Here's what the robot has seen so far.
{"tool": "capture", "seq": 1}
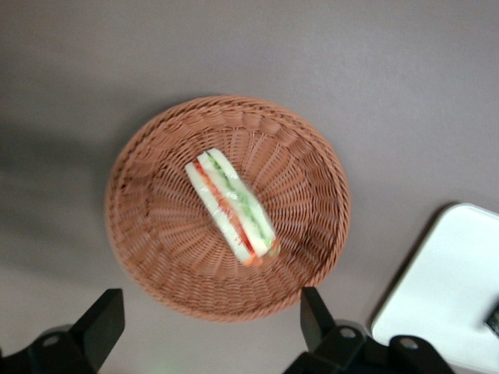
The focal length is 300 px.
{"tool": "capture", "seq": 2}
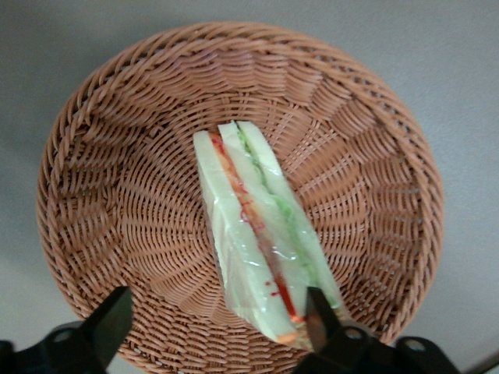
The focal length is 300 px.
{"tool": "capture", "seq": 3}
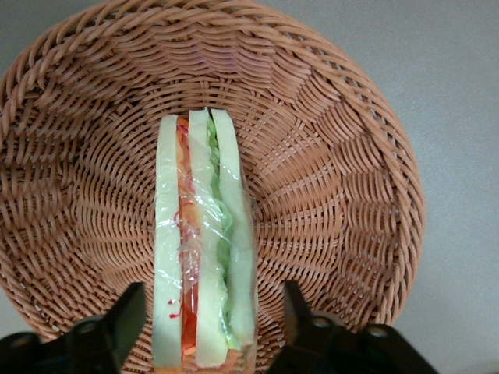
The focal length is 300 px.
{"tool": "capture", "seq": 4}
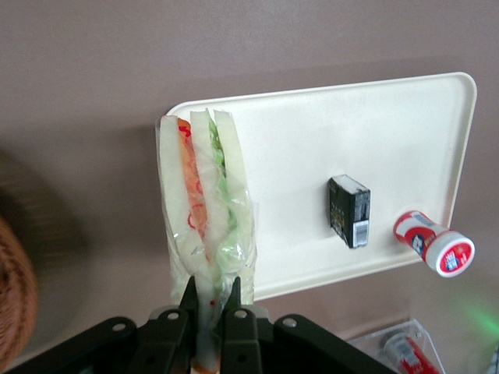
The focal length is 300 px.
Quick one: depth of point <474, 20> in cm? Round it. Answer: 35 cm
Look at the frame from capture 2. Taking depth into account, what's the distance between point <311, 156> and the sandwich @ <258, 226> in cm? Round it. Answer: 9 cm
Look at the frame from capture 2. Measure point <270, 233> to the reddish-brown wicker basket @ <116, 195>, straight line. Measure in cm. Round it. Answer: 16 cm
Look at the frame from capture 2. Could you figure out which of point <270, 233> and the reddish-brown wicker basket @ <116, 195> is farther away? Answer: The reddish-brown wicker basket @ <116, 195>
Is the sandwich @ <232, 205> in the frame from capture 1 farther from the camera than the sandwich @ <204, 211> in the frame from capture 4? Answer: Yes
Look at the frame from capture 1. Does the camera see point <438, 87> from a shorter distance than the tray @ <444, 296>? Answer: Yes
